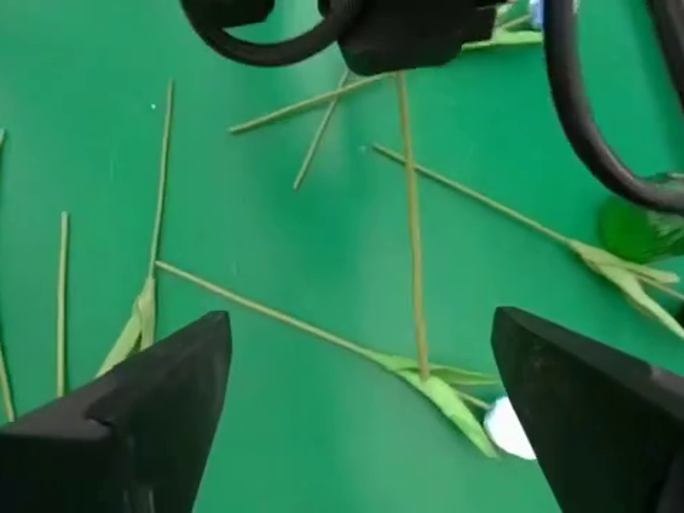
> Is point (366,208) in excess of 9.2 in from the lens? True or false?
True.
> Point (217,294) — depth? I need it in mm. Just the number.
383
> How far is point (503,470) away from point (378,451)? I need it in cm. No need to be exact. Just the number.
10
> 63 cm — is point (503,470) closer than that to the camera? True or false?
True.
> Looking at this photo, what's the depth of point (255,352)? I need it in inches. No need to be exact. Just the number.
15
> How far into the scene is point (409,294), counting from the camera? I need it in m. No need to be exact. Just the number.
0.40
